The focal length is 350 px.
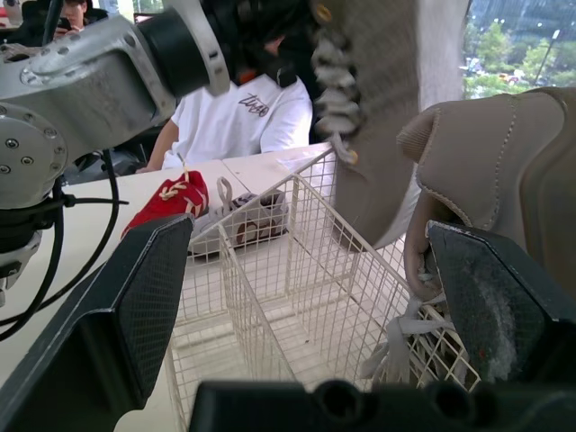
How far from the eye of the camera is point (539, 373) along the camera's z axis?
63 mm

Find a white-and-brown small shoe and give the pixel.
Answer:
(250,223)

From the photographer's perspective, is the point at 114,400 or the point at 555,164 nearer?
the point at 114,400

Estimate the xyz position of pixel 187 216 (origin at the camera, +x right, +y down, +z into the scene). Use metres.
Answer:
(-0.028, 0.000, 0.098)

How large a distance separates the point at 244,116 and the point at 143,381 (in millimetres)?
993

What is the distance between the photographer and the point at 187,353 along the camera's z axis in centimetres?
36.3

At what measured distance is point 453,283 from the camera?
0.090 m

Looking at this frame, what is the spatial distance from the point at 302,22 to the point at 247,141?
33.28 inches

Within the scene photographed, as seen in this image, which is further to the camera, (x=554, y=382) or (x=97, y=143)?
(x=97, y=143)

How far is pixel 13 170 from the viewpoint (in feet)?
0.587

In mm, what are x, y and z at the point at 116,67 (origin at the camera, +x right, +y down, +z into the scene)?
(-88, -76, 178)

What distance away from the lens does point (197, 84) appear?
20.4 cm

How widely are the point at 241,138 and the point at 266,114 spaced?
0.333 feet

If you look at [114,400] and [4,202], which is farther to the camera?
[4,202]

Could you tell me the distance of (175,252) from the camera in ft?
0.286

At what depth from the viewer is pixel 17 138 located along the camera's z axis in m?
0.170

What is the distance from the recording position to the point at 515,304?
67 mm

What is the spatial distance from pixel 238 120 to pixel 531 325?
3.310 feet
